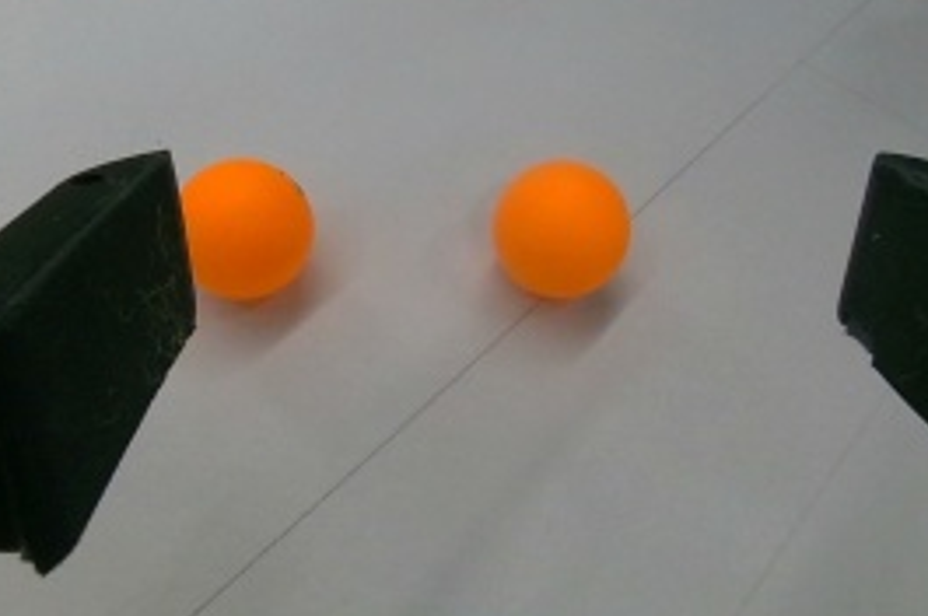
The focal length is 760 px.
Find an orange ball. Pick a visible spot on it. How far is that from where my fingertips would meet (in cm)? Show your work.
Where the fingertips would meet: at (502, 223), depth ≈ 10.8 cm
Orange ball: at (243, 204), depth ≈ 20.4 cm
Ahead = object depth − fingertip depth = 20.4 − 10.8 = 9.6 cm
Right of the fingertips ≈ -6.5 cm
Down from the fingertips ≈ -0.9 cm
Straight-line distance = √(ahead² + right² + down²) = √(9.6² + (-6.5)² + (-0.9)²) = 11.6 cm
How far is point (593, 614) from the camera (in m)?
0.18
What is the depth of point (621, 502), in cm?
19.7
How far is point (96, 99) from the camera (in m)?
0.28
